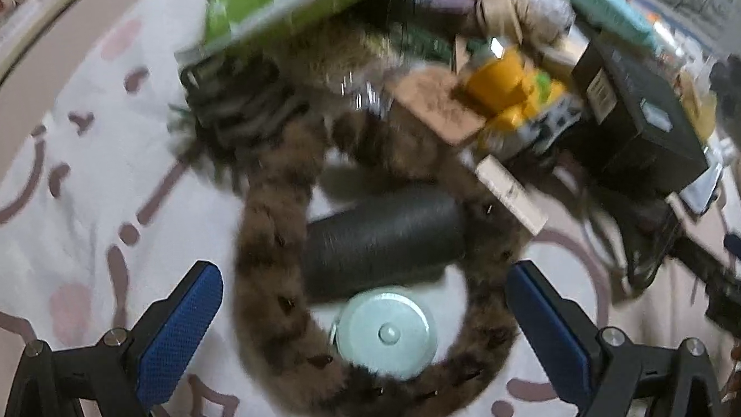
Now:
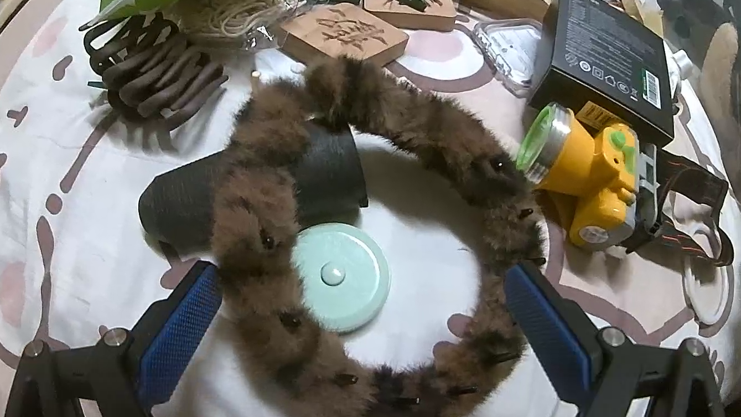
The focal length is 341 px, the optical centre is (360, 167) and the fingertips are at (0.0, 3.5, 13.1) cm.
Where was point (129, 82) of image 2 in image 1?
[231, 126]
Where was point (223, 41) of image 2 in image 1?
[328, 96]
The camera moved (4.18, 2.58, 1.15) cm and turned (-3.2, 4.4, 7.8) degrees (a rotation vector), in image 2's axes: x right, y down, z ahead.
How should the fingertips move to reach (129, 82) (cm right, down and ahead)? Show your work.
Same point in image 1: (231, 126)
Lens distortion: too large to triangulate
Depth by eye ~ 15.0 cm
Right of the camera ~ -12.6 cm
Down from the camera ~ -4.6 cm
Offset = (right, down, depth) - fingertips = (-12.6, -4.6, 15.0) - (0.0, 3.5, 13.1) = (-12.6, -8.1, 1.9) cm
Between the fingers? no
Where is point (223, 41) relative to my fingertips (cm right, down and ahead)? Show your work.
Same point in image 1: (328, 96)
Lens distortion: too large to triangulate
Depth by eye ~ 18.7 cm
Right of the camera ~ -8.4 cm
Down from the camera ~ -7.7 cm
Offset = (right, down, depth) - fingertips = (-8.4, -7.7, 18.7) - (0.0, 3.5, 13.1) = (-8.4, -11.2, 5.6) cm
Between the fingers? no
